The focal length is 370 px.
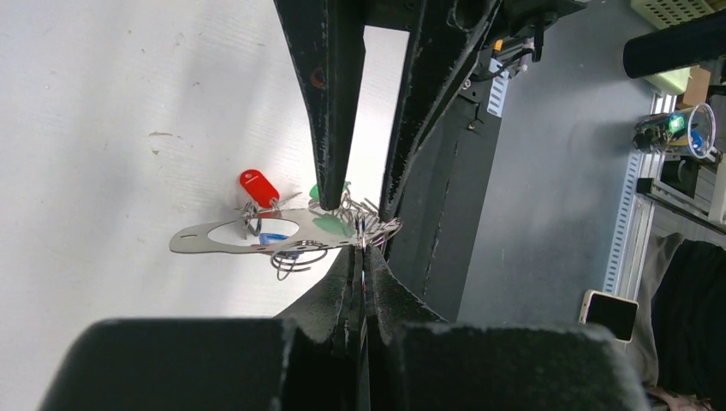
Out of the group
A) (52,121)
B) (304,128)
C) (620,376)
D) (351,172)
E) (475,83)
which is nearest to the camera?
(620,376)

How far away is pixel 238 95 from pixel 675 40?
67.9 cm

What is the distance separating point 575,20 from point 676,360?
0.794m

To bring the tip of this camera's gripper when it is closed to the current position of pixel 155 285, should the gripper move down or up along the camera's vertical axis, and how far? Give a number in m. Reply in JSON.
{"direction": "down", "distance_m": 0.051}

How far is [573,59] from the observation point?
585 millimetres

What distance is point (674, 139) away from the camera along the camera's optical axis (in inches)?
24.91

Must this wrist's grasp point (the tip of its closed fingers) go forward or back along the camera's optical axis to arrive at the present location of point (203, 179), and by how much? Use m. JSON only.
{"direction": "forward", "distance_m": 0.194}

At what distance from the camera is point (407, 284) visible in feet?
1.509

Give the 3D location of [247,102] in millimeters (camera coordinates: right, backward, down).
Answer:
(-116, -358, -102)

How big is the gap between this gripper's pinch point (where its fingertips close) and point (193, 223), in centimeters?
25.0

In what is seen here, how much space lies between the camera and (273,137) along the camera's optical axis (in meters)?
0.371

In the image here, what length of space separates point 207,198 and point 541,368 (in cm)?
35.6

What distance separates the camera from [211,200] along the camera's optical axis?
348 millimetres

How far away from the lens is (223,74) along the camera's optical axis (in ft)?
1.136

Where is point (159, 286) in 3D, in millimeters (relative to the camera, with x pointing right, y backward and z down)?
(-188, -332, 70)

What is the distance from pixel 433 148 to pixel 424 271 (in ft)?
0.509

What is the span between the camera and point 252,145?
363mm

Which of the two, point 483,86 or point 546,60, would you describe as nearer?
point 483,86

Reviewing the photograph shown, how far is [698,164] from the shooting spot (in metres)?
0.798

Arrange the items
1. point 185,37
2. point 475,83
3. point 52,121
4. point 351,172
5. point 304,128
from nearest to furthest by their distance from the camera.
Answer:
point 52,121, point 185,37, point 304,128, point 351,172, point 475,83

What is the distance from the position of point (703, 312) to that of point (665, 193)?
341mm

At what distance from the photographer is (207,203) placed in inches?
13.65

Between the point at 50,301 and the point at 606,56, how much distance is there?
81.2cm

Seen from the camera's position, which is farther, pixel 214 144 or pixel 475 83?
pixel 475 83

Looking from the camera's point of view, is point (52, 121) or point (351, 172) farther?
point (351, 172)

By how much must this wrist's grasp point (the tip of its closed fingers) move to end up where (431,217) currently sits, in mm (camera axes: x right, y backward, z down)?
(82, -321, -6)

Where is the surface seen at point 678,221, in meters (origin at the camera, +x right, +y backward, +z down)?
(0.747, -0.884, 0.031)
